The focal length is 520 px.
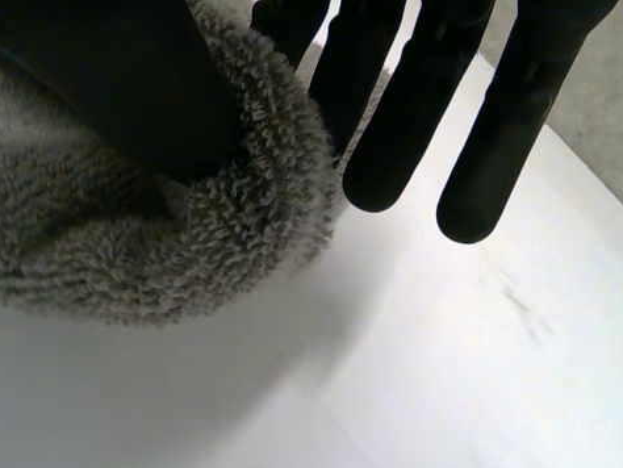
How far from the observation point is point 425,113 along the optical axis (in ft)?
0.452

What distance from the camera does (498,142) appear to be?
0.119 m

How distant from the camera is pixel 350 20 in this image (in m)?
0.132

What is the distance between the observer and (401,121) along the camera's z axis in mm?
138

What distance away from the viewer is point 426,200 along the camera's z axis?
300mm

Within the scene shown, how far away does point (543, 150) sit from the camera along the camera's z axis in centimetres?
51.1

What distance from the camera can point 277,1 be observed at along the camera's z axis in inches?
5.28
